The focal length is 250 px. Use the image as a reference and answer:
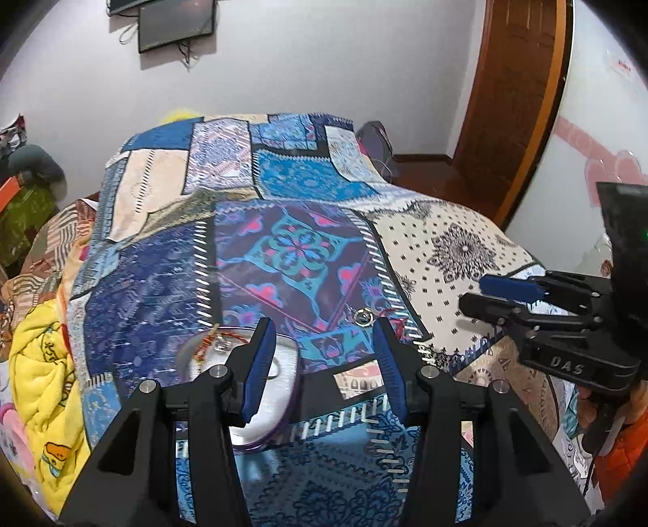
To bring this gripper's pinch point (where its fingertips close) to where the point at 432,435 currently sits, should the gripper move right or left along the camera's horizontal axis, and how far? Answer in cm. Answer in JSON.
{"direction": "right", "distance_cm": 2.8}

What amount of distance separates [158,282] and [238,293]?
94 mm

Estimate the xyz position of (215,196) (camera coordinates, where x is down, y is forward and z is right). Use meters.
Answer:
(-0.105, 0.366, -0.177)

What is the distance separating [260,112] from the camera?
120.3cm

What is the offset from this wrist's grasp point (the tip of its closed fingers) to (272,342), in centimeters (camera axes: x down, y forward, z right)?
(0.2, -2.3, -2.4)

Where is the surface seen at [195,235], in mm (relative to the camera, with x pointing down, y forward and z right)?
(-30, 266, -153)

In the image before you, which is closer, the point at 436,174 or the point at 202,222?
the point at 202,222

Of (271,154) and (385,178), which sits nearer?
(271,154)

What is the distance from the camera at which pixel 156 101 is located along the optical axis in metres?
0.879

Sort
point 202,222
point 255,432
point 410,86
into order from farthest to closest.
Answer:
point 410,86, point 202,222, point 255,432

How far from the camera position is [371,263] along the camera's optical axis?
11.43 inches

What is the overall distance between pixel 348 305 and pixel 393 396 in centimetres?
18.0

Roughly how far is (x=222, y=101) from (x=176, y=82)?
0.975 ft

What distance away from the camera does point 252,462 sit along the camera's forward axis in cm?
13.2

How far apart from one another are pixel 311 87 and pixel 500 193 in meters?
1.511

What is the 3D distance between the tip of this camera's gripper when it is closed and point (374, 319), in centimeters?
13.4

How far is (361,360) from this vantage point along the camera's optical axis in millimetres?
216

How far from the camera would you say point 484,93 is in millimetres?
1300

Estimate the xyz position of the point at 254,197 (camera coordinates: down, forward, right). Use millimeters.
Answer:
(-102, 378, -113)

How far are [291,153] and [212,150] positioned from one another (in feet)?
0.705

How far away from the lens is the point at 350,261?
0.931 feet

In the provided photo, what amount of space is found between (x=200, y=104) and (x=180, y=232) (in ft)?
3.951

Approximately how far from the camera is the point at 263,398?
159 millimetres

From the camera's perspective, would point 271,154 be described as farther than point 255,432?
Yes

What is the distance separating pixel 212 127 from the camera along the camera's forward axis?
1.944 ft

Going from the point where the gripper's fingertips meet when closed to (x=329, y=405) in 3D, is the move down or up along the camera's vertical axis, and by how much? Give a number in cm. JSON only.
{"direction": "down", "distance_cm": 8.3}

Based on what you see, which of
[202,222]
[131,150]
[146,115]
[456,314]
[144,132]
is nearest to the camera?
[456,314]
